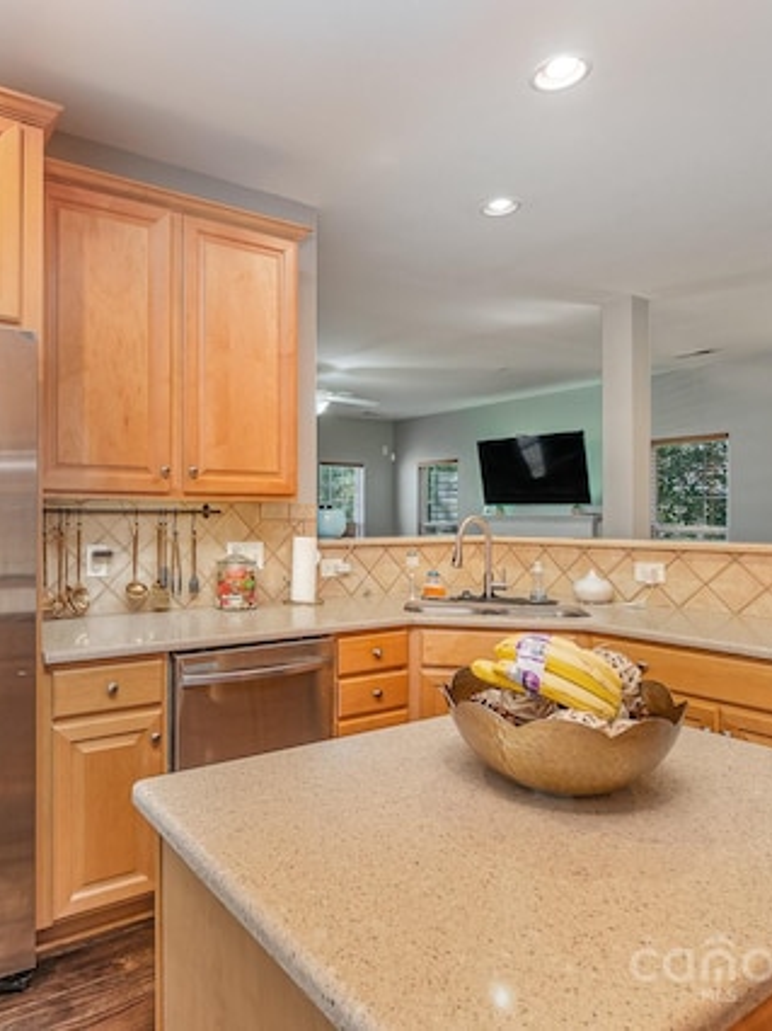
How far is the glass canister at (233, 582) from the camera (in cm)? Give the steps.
Endpoints: (235, 553), (235, 610)
Actual size ≈ 22.2 cm
Size in pixels = 610 - 553 = 57 px
Focal length ≈ 700 px
Depth = focal length · actual size / size in pixels = 700 · 22.2 / 57 = 272.6 cm
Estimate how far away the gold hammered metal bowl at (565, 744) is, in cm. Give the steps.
Endpoints: (447, 708), (683, 723)
Actual size ≈ 30.2 cm
Size in pixels = √((683 - 447)² + (723 - 708)²) = 236 px
Depth = focal length · actual size / size in pixels = 700 · 30.2 / 236 = 89.6 cm
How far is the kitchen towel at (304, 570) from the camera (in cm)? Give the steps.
Endpoints: (306, 535), (302, 605)
Actual size ≈ 28.4 cm
Size in pixels = √((306 - 302)² + (605 - 535)²) = 70 px
Depth = focal length · actual size / size in pixels = 700 · 28.4 / 70 = 284.0 cm
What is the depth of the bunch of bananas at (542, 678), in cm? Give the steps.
Endpoints: (471, 663), (627, 710)
Actual size ≈ 21.9 cm
Size in pixels = √((627 - 471)² + (710 - 663)²) = 163 px
Depth = focal length · actual size / size in pixels = 700 · 21.9 / 163 = 94.0 cm
